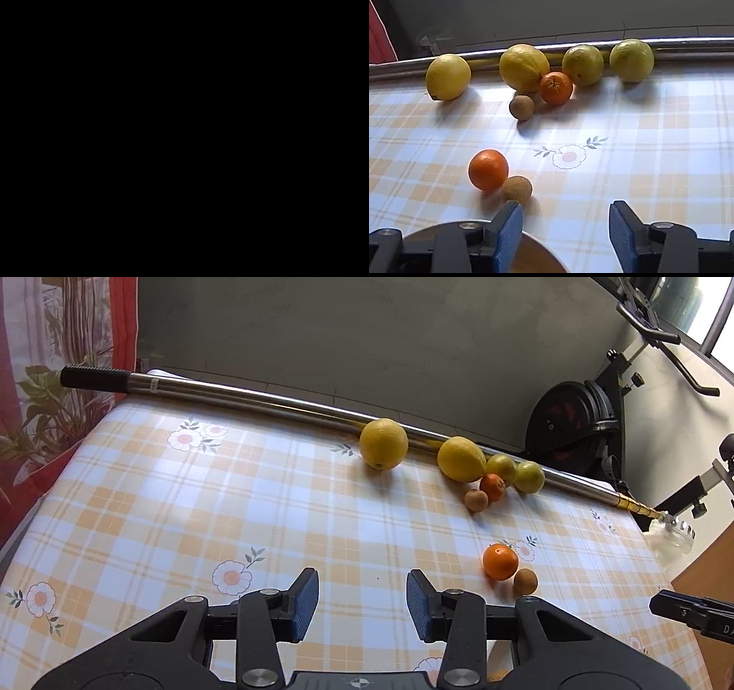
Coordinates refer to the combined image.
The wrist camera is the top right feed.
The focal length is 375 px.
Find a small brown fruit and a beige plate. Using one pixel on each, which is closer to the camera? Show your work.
Small brown fruit: pixel (517, 190), depth: about 29.8 cm
Beige plate: pixel (553, 267), depth: about 23.1 cm
Compare the depths: 23.1 < 29.8
Closer: beige plate
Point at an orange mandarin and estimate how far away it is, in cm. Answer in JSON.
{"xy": [488, 170], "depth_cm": 31.3}
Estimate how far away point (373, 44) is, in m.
1.003
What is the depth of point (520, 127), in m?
0.390
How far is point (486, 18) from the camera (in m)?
1.608
